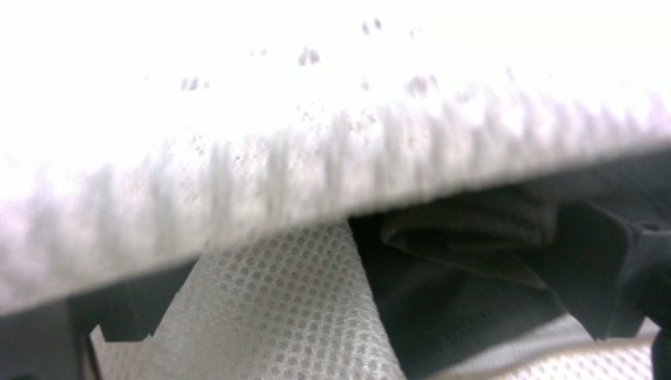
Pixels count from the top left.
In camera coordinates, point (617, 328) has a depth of 6.1 centimetres.
